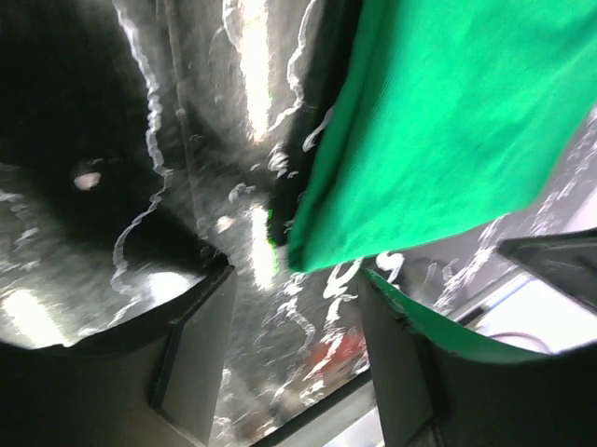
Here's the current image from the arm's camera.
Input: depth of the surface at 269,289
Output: about 0.175 meters
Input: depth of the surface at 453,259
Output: about 0.308 meters
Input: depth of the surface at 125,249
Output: about 0.115 meters
